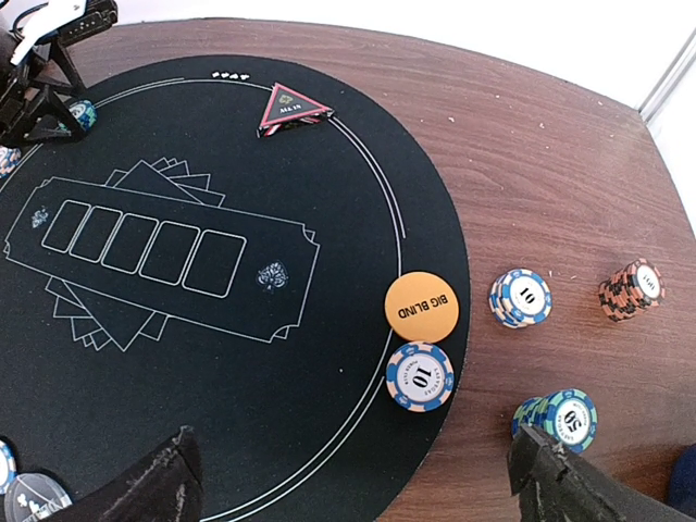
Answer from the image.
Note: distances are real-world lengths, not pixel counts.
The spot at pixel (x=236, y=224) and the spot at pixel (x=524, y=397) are 230mm apart.
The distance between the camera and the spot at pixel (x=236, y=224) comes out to 251mm.
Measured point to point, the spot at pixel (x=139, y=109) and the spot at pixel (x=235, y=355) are 264mm apart.
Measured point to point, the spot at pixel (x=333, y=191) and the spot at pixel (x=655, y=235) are 335mm apart.
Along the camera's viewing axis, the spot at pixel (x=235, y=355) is 208mm out.
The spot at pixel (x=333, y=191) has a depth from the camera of 271mm.
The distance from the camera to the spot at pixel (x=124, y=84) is 320mm.
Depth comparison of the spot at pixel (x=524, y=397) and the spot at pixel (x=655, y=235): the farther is the spot at pixel (x=655, y=235).
